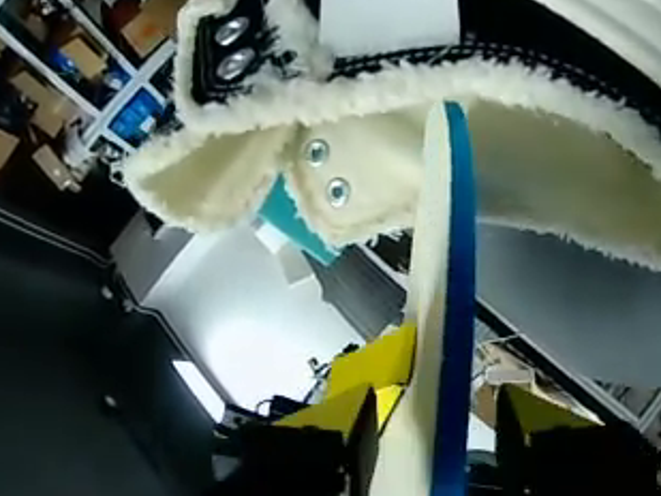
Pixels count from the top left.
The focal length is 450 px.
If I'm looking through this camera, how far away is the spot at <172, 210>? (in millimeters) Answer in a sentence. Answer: In this image, the depth of the spot at <172, 210> is roughly 164 mm.
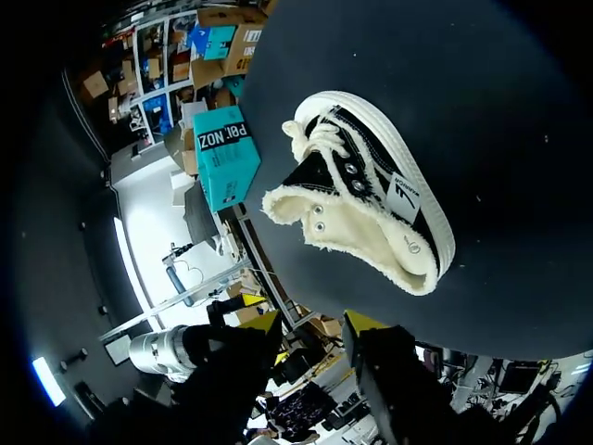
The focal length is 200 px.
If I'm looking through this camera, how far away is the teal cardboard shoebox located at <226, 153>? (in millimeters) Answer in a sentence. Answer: In this image, the depth of the teal cardboard shoebox located at <226, 153> is roughly 435 mm.
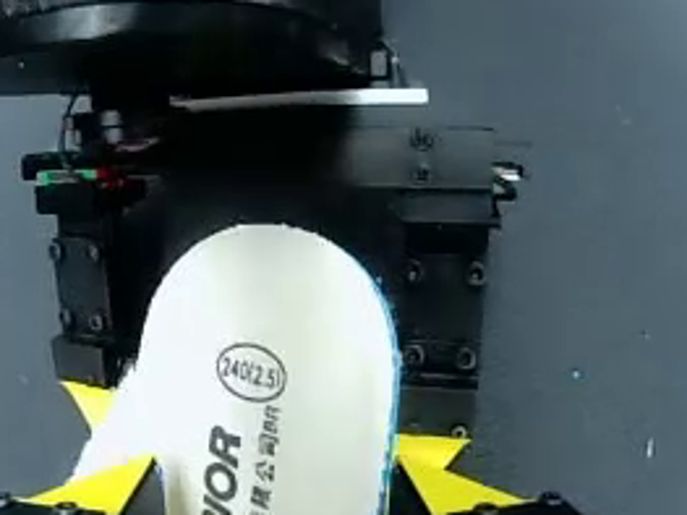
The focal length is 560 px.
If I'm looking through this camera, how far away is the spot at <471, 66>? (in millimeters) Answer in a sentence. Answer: In this image, the depth of the spot at <471, 66> is roughly 192 mm.
